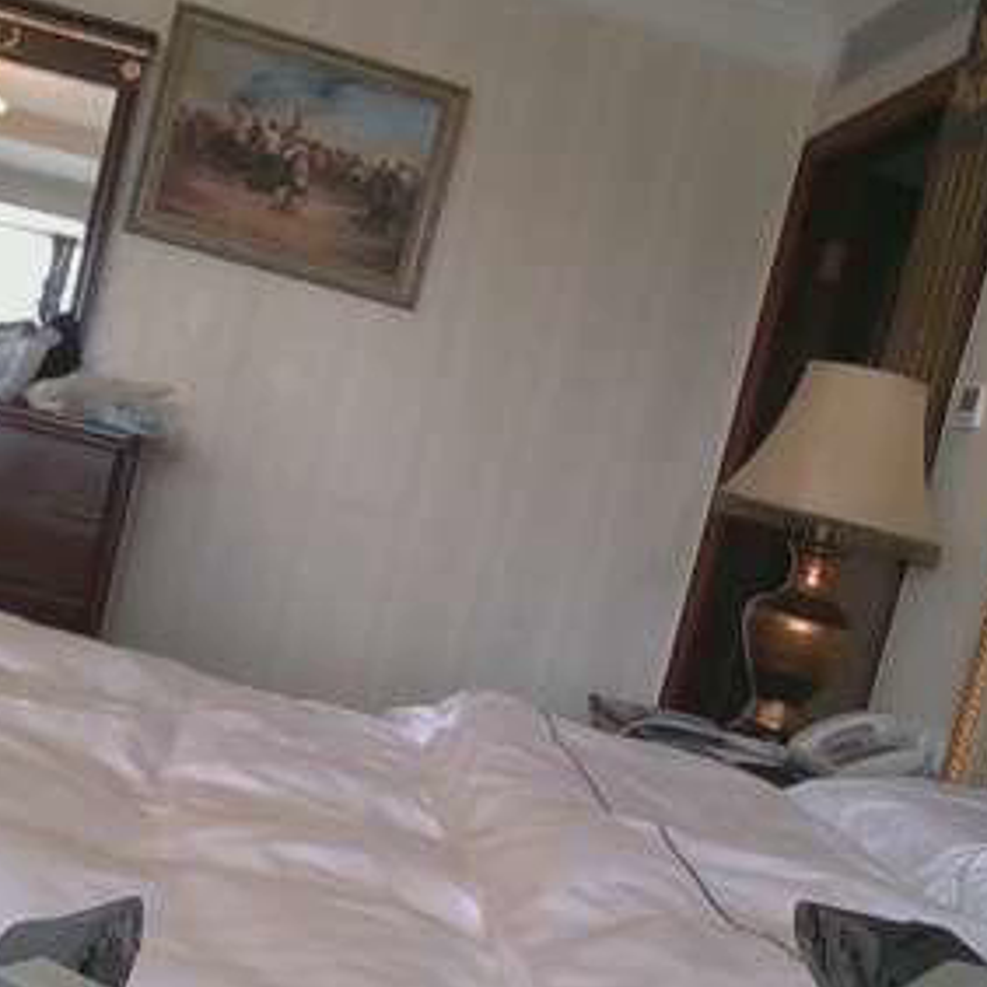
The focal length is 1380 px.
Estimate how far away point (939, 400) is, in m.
2.79
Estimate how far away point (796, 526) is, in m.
2.61
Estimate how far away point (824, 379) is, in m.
2.59
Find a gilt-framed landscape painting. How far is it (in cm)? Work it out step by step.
Pixel: (299, 155)
Edge pixels: (155, 116), (441, 196)
Size in the image = √((441 − 155)² + (196 − 116)²) = 297 px
Physical size ≈ 79.6 cm
Distance from the camera = focal length × physical size / size in the image = 1380 × 79.6 / 297 = 369.9 cm
